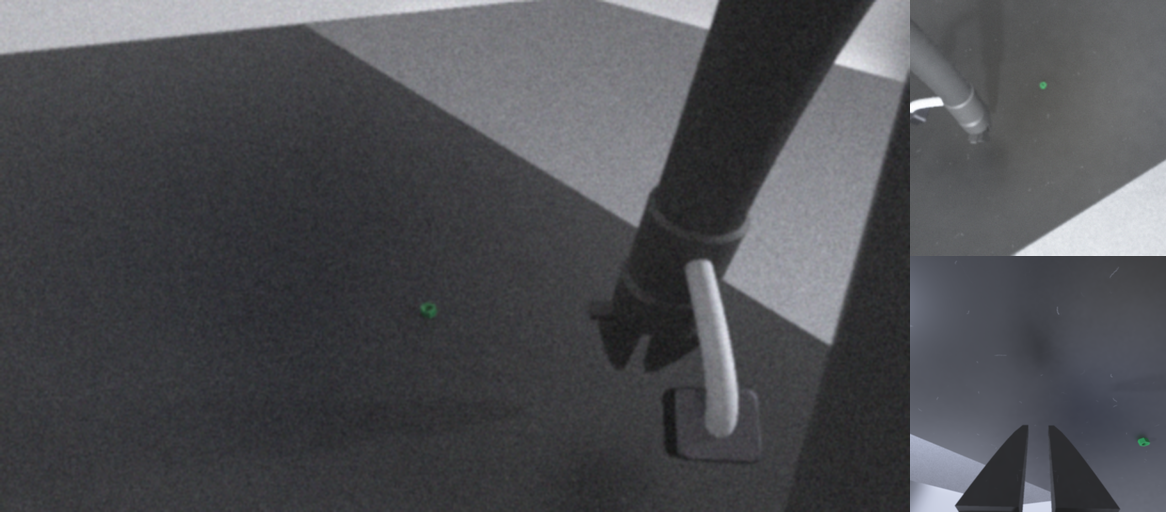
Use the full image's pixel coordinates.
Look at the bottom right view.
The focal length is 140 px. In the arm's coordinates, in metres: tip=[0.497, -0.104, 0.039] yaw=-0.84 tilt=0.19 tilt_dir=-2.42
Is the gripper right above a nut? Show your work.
Nut: pixel (1143, 441)
Spot straight below the gripper: (1038, 391)
Error right in the picture ≈ 0.159 m
Error up in the picture ≈ -0.094 m
Picture right, in the arm's axes = (cos(yaw), sin(yaw)) = (cos(-0.84), sin(-0.84)) = (0.667, -0.745)
Picture up, in the arm's axes = (-sin(yaw), cos(yaw)) = (0.745, 0.667)
Move = error right × picture right + error up × picture up = 0.159 × (0.667, -0.745) + (-0.094) × (0.745, 0.667) = (0.036, -0.181) m
New position = tip + move = (0.497, -0.104) + (0.036, -0.181) = (0.533, -0.285) m
Length of the move = √(0.036² + (-0.181)²) = 0.185 m
Lined up (within 0.02 m)? 0.185 ≥ 0.02, so no
